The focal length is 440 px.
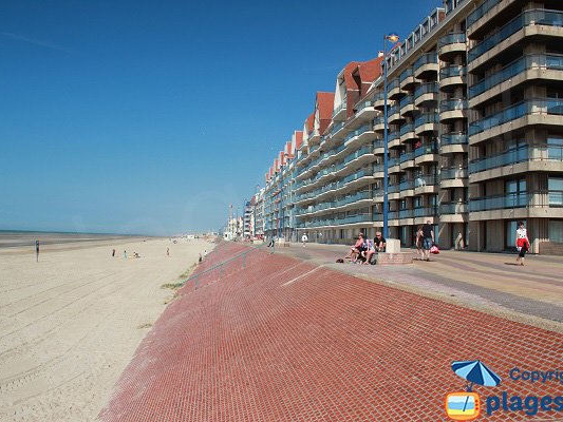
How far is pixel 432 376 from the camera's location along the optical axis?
18.9ft

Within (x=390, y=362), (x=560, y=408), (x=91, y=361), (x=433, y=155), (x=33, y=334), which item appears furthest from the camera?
(x=433, y=155)

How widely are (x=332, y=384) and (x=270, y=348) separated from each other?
297 centimetres

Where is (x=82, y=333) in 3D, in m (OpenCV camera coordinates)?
(-7.93, 4.92, 17.72)

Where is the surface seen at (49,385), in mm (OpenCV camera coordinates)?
(-6299, 4739, 12017)

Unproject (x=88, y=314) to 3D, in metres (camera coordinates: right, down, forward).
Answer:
(-9.34, 5.03, 21.43)

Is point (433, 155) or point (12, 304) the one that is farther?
point (433, 155)

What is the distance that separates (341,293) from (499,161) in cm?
2240

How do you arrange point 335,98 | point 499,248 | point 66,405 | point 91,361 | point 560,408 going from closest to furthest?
point 560,408
point 66,405
point 91,361
point 499,248
point 335,98

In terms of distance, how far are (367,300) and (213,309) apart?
9.41 m

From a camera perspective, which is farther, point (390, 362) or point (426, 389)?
point (390, 362)

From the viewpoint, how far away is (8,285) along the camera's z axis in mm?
30061

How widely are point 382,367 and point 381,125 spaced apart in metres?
43.9

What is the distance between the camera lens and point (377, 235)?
19.5 metres

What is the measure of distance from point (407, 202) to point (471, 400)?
134 feet

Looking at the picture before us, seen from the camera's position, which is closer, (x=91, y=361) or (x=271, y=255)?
(x=91, y=361)

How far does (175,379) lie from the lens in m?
10.4

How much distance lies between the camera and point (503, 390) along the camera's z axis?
16.0 ft

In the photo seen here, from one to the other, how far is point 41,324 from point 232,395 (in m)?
14.5

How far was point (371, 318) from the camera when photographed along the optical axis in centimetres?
852

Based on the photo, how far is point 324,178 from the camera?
6960 cm

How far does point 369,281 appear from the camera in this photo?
10442 mm

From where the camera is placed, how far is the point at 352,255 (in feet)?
57.0
